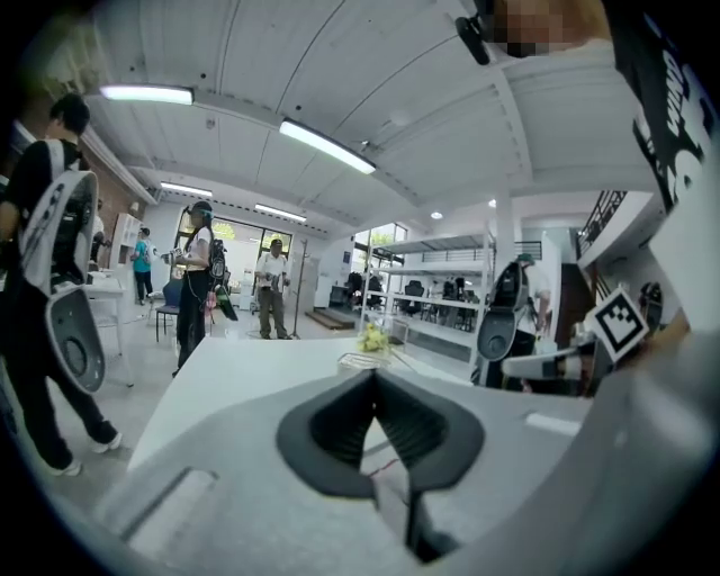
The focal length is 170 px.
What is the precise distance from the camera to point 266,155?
79.06 inches

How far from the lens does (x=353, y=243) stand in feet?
18.16

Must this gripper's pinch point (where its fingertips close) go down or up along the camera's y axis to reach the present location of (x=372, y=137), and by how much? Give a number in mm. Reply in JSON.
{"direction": "up", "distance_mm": 1875}

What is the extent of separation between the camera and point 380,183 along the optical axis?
242.9 centimetres

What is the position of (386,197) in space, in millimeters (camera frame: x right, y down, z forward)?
(401, -1750, 3081)

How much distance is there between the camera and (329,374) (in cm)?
48.5

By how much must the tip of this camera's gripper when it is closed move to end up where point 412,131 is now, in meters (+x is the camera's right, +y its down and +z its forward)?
(0.520, -1.830, 1.382)

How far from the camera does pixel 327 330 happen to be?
11.702 feet

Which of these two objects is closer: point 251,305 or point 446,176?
point 446,176

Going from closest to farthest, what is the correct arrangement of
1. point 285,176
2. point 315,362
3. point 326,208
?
point 315,362
point 285,176
point 326,208

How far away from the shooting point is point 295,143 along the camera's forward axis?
5.941 ft

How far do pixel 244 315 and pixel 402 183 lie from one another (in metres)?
4.32

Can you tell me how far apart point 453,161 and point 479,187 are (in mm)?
608

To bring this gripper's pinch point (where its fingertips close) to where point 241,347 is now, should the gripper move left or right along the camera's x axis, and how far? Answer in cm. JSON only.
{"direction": "left", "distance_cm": 45.8}

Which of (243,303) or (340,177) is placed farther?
(243,303)

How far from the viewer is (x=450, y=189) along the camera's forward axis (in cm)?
243.6

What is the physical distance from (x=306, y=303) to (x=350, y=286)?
4.820 ft

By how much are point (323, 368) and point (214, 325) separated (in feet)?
10.61

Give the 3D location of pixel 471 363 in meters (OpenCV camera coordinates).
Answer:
(1.126, 0.822, 1.542)

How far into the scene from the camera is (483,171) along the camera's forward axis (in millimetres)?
1833

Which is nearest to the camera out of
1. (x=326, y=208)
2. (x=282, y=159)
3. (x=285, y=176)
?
(x=282, y=159)

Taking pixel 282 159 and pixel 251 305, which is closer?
pixel 282 159

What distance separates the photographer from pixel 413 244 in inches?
100.62

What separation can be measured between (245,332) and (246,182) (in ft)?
9.45

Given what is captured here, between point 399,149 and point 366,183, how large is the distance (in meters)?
1.01

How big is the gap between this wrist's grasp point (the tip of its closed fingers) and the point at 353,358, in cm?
44.7

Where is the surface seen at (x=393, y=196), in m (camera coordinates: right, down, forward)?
(0.523, -1.738, 3.009)
